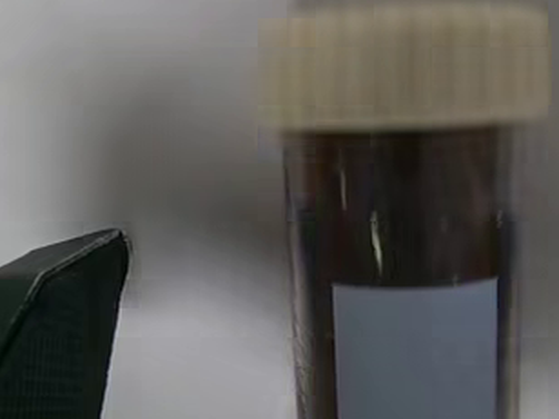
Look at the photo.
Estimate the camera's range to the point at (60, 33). 0.100 m
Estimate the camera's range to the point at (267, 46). 0.098 m
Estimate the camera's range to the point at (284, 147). 0.100 m
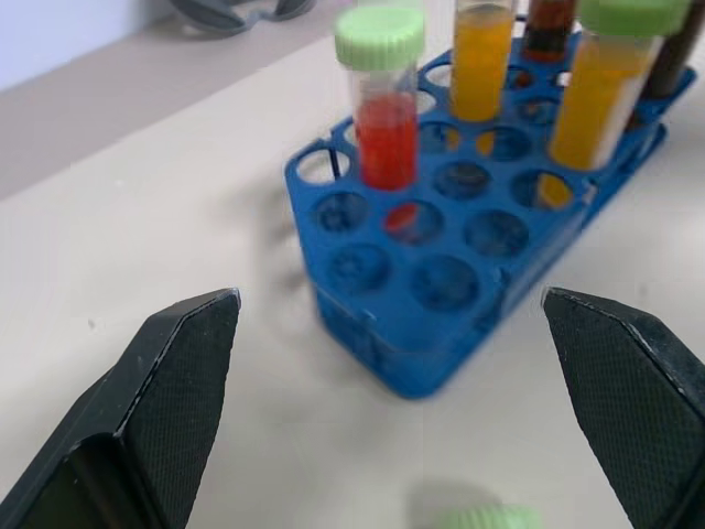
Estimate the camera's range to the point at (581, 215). 0.210 m
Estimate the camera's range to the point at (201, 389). 0.079 m
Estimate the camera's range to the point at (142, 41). 0.469 m
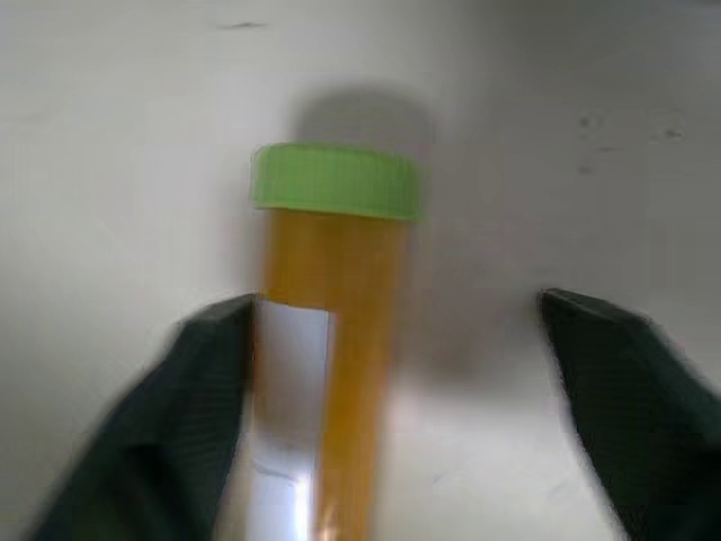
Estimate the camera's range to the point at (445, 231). 0.103 m
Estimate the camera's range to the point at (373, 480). 0.096 m
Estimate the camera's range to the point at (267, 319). 0.086 m
